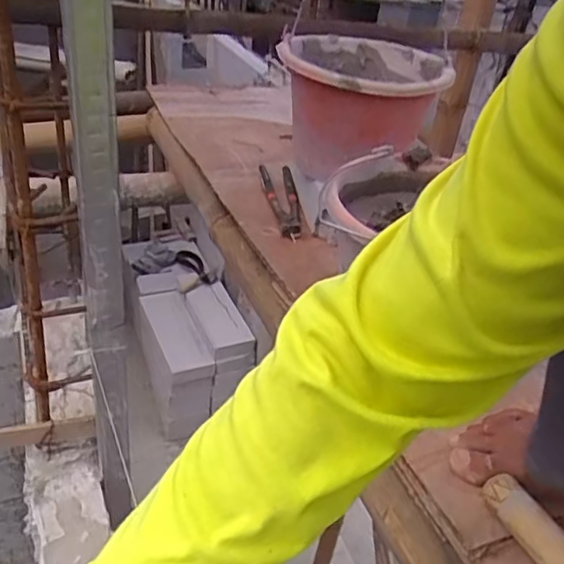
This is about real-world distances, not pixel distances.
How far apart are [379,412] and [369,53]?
0.705 meters

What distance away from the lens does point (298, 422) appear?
284 millimetres

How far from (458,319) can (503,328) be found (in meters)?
0.019

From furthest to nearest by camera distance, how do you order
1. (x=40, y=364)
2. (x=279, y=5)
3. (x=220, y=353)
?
(x=220, y=353) → (x=279, y=5) → (x=40, y=364)

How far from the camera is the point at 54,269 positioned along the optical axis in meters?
0.934

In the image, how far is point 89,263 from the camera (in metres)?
0.546

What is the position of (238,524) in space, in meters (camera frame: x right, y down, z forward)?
(-0.021, 0.116, 0.282)

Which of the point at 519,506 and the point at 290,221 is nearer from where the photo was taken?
the point at 519,506

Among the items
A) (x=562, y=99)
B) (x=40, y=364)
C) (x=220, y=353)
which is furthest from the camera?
(x=220, y=353)

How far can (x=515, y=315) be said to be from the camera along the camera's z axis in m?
0.249

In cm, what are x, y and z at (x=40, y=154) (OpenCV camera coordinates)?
(-50.5, -26.5, 123.2)

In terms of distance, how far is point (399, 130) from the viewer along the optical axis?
0.751m

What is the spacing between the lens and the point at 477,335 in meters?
0.253

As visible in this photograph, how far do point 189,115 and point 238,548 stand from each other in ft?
3.188

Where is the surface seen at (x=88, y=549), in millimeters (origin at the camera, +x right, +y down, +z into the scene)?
(-212, 294, 647)

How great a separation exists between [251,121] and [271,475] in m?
0.976

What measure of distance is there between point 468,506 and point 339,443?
0.276 meters

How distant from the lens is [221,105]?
1.194 meters

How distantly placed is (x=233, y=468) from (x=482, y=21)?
1.017 meters

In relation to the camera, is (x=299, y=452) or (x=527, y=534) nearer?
(x=299, y=452)

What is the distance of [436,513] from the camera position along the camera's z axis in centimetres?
50.0

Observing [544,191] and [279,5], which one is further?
[279,5]

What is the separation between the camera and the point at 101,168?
0.503 m
